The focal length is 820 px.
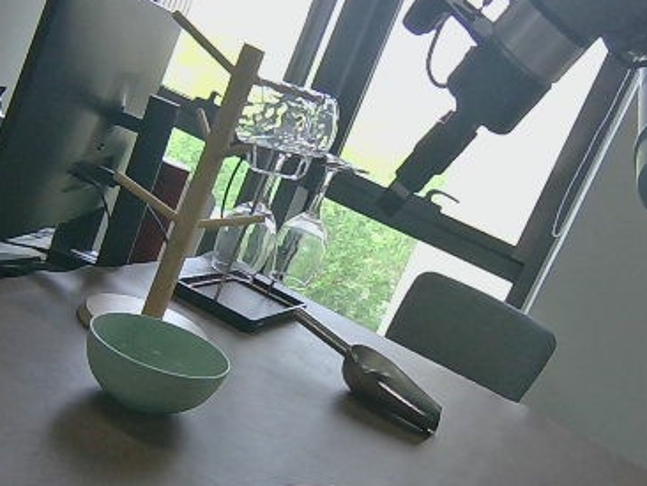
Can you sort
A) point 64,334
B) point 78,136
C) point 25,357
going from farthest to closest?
point 78,136, point 64,334, point 25,357

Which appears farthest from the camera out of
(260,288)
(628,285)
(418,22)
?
(628,285)

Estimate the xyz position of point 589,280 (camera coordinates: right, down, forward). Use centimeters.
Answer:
(74.2, 10.3, 226.1)

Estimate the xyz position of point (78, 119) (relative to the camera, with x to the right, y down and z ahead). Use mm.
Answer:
(-298, -150, 1037)

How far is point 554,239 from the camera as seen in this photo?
8.584 feet

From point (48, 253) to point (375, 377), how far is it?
608 millimetres

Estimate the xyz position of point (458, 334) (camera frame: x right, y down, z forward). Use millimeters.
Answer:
(366, 248, 2200)

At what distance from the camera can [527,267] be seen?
8.748 feet

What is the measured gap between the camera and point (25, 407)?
67.6 centimetres

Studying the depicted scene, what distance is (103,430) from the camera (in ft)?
2.252

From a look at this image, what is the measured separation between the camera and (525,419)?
4.038 ft

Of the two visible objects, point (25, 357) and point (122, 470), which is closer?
point (122, 470)

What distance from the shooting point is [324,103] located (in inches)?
37.10

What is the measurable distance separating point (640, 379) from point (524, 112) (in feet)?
5.704

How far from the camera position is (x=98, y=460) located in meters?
0.637

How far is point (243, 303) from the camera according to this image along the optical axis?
3.924 feet

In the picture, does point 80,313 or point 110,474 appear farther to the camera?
point 80,313

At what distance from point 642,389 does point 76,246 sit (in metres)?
1.600

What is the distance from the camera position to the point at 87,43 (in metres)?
0.973

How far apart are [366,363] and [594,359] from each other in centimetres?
144.1

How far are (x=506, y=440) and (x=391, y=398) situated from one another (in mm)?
208

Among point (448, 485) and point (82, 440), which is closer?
point (82, 440)

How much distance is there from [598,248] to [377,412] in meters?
1.455
